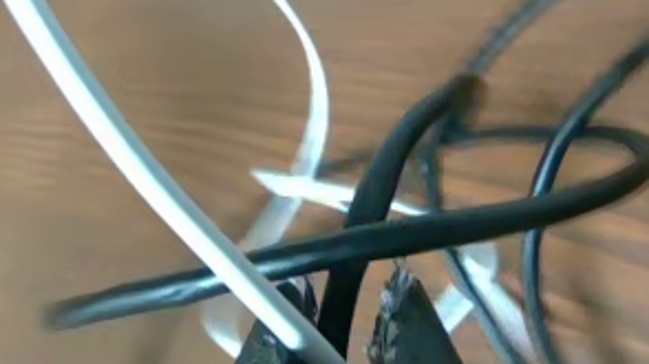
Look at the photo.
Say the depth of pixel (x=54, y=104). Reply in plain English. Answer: The distance from the camera to pixel (x=54, y=104) is 0.608 meters.
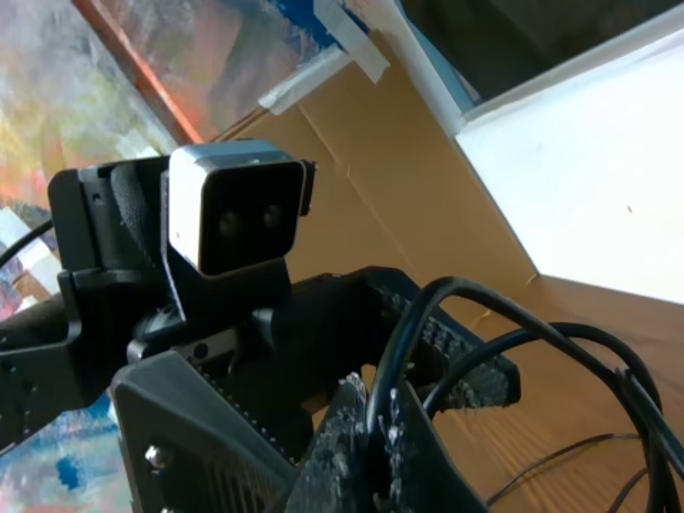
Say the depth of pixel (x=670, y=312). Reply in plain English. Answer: The distance from the camera to pixel (x=670, y=312) is 0.637 meters.
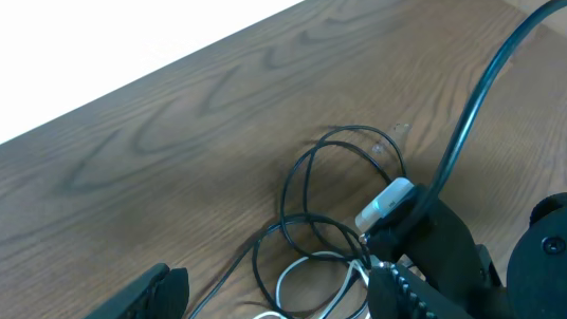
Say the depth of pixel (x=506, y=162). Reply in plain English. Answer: The distance from the camera to pixel (x=506, y=162) is 0.511 meters.
